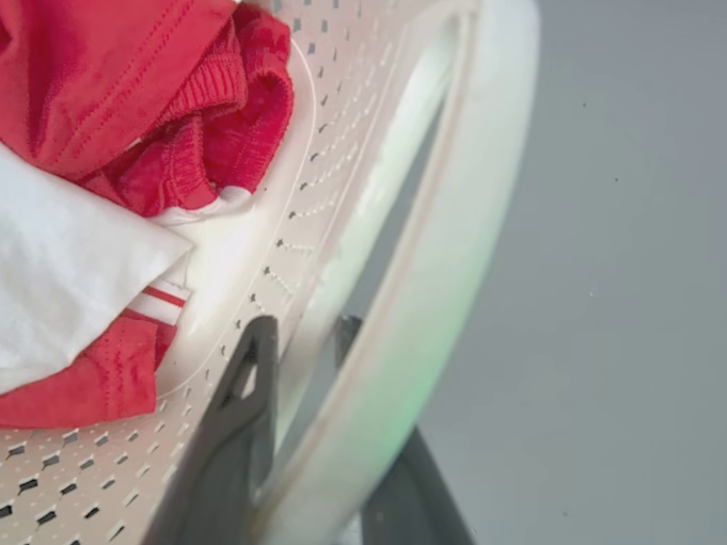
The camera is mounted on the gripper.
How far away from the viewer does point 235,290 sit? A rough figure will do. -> about 22 cm
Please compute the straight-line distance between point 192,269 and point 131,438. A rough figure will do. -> about 7 cm
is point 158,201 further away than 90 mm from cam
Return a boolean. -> true
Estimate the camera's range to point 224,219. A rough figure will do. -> about 22 cm
